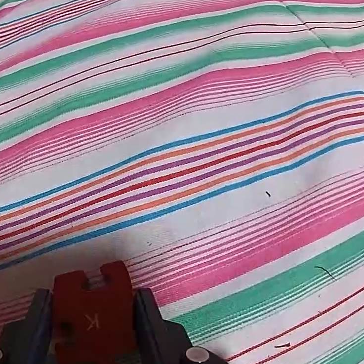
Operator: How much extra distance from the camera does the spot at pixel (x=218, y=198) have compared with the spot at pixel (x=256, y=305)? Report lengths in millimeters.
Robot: 23 mm
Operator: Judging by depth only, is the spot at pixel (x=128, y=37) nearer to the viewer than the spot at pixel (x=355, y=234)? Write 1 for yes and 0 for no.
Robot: 0
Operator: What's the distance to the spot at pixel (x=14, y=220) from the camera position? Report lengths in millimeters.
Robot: 131 mm
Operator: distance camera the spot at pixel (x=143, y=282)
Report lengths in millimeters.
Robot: 122 mm
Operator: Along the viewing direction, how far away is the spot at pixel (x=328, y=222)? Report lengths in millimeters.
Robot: 136 mm
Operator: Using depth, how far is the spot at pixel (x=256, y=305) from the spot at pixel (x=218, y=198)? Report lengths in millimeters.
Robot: 51 mm
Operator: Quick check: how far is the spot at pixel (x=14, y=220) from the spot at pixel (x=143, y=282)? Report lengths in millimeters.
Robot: 71 mm
